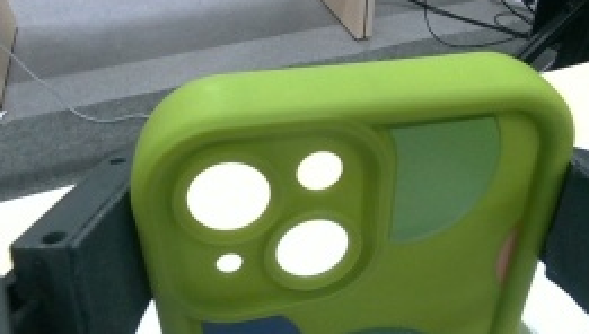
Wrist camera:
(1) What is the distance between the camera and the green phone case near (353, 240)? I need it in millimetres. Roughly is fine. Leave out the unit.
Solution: 87
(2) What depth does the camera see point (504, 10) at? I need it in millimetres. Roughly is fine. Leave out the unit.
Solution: 1775
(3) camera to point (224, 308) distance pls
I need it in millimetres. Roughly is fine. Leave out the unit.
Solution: 89
